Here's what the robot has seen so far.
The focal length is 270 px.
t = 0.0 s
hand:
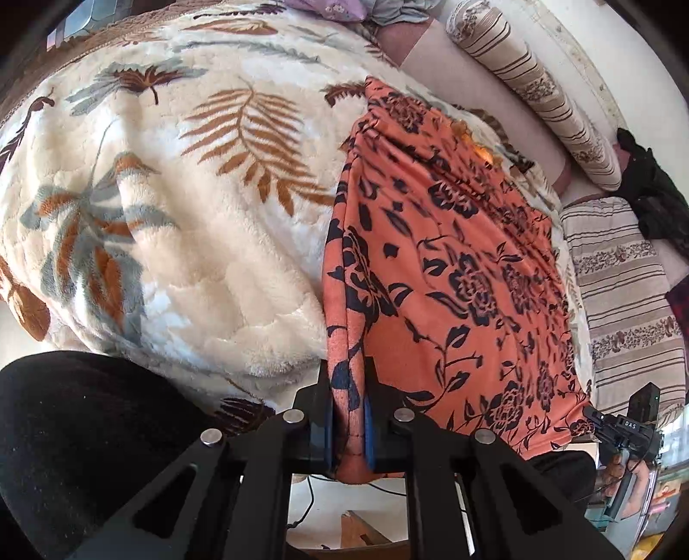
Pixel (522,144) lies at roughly 55 centimetres from the camera.
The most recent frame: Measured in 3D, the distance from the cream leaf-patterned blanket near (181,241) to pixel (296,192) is 9 centimetres.
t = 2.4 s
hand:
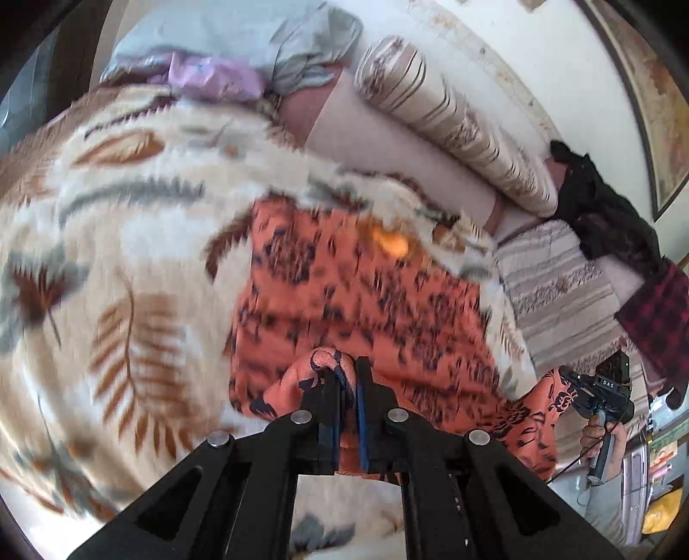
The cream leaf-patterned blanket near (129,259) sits 22 centimetres from the camera.
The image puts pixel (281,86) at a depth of 47 centimetres.
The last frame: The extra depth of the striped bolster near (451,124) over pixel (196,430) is 30 centimetres.
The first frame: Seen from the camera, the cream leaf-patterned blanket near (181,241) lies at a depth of 11 centimetres.
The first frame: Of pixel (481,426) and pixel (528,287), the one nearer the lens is pixel (481,426).
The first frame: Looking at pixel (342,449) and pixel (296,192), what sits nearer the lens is pixel (342,449).
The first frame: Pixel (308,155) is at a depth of 19 centimetres.
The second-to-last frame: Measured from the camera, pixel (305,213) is 17 centimetres away.
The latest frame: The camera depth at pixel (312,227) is 37 centimetres.
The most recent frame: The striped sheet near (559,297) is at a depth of 60 centimetres.
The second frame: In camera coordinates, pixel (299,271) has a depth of 32 centimetres.
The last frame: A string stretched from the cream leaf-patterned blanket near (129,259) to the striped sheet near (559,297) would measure 97 centimetres.
